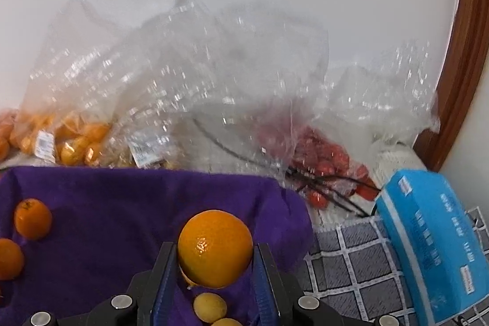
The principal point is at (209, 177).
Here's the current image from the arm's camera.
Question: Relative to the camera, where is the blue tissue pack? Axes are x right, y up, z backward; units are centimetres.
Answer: (18.7, -4.6, -17.8)

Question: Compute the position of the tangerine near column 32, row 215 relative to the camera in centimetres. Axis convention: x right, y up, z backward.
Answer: (-18.2, -3.3, -22.4)

